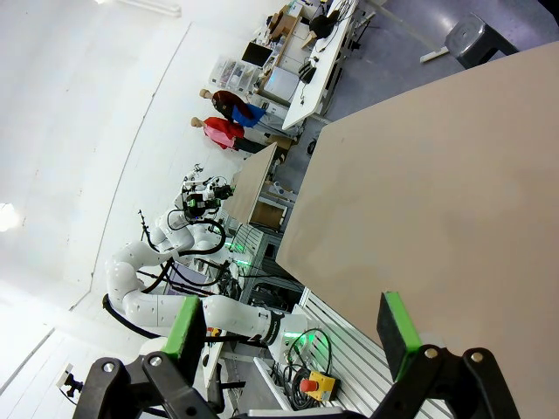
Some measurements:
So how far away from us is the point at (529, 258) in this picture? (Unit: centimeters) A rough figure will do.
about 33 cm
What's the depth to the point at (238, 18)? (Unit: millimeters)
about 4932 mm
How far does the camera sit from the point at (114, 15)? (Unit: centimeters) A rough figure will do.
about 407 cm
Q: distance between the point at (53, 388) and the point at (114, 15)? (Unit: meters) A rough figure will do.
about 5.38 m
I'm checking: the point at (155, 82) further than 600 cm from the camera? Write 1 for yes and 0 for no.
0
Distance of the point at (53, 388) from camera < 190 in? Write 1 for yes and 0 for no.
1
